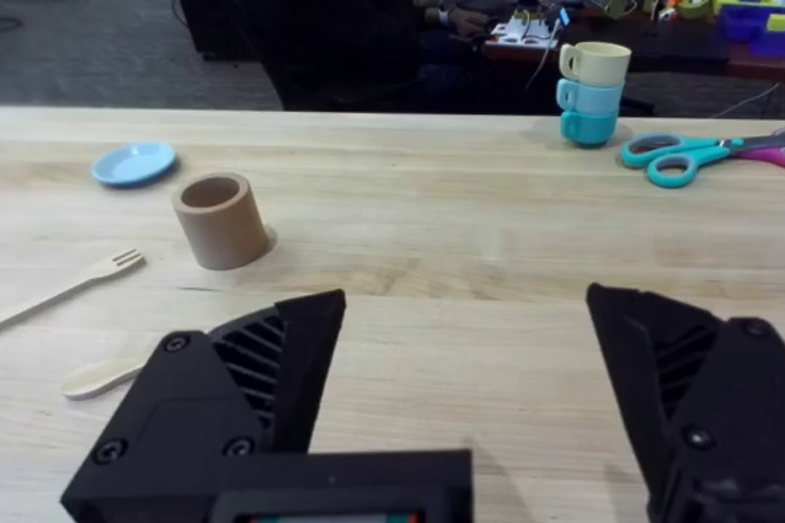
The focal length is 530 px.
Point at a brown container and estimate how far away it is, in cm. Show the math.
Location: (217, 244)
Edges: (205, 176), (235, 266)
Span in the image = √((235 − 205)² + (266 − 176)²) = 95 px
Real span ≈ 7.8 cm
Depth = focal length × real span / span in the image = 530 × 7.8 / 95 = 43.5 cm
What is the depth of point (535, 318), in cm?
38.6
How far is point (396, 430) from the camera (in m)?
0.318
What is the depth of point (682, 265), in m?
0.429
